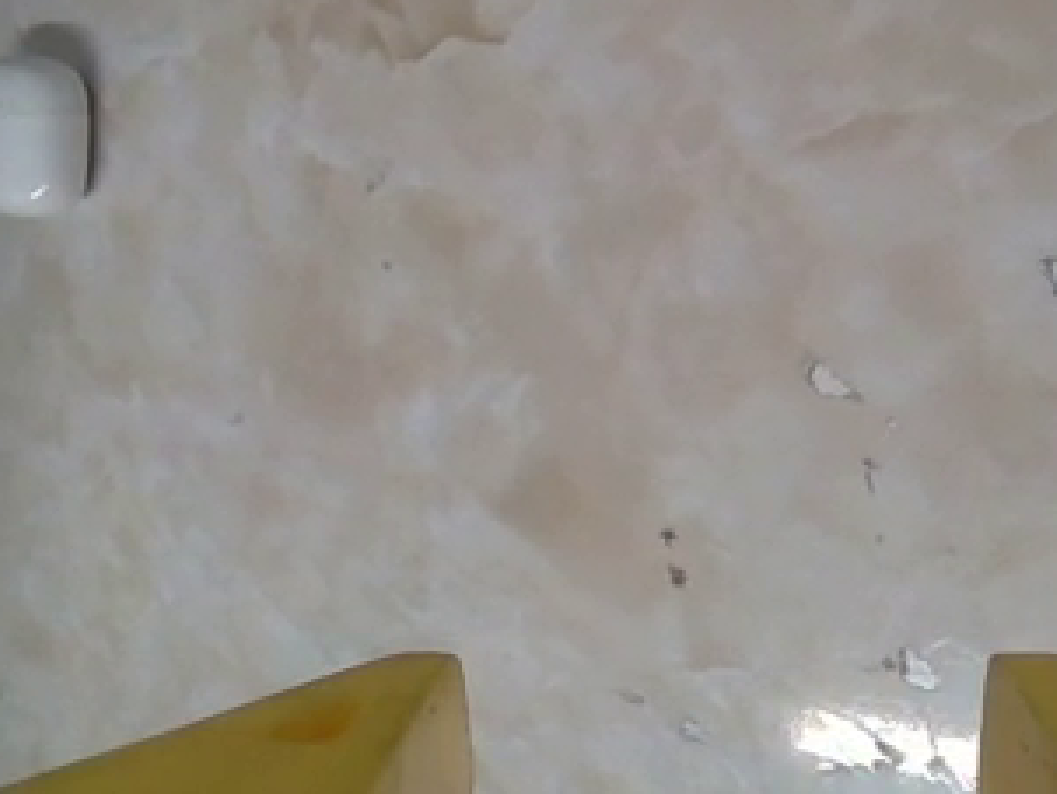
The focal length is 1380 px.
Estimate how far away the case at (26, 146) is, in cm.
38.6
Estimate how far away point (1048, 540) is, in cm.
23.5
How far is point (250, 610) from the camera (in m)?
0.36
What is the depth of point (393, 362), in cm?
32.5
